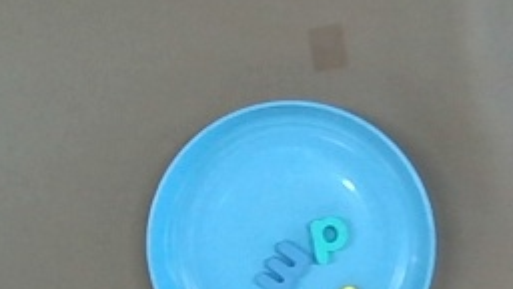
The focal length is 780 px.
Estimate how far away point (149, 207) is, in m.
0.557
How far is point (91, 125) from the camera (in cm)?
55.2
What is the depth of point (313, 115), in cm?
53.1
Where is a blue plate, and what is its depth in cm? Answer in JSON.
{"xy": [291, 231], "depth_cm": 55.1}
